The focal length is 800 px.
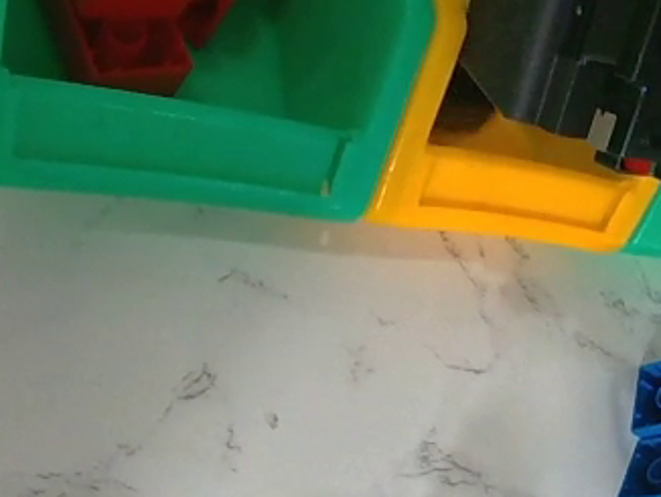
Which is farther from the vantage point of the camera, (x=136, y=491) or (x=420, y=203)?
(x=420, y=203)

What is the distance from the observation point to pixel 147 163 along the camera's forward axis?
0.708 ft

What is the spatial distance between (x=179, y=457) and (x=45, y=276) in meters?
0.064

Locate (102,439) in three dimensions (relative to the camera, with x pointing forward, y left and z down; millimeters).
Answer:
(220, 63, 53)

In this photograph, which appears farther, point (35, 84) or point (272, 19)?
point (272, 19)

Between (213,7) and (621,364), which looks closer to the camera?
(213,7)

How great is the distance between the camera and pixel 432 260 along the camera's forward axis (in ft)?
0.987

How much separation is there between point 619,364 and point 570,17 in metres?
0.180

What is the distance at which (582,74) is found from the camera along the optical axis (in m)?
0.202

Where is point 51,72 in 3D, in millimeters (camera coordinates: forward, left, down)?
(248, 85, -54)

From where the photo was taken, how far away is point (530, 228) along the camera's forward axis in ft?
0.940

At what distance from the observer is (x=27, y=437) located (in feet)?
0.691

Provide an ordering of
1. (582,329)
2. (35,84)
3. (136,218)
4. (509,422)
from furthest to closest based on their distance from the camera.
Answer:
1. (582,329)
2. (509,422)
3. (136,218)
4. (35,84)

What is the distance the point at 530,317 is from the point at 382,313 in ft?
0.235

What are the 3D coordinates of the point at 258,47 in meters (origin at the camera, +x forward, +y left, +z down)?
(0.293, 0.026, -0.072)

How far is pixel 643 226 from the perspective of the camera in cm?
30.5

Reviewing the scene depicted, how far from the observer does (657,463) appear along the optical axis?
0.306 m

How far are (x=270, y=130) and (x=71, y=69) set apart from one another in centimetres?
6.3

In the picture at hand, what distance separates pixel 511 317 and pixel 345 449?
3.75 inches

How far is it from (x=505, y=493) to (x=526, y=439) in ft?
0.078

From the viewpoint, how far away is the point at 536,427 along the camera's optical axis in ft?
0.978

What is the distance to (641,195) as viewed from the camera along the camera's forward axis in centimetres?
29.8

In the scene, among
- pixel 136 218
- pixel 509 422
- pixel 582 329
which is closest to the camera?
pixel 136 218
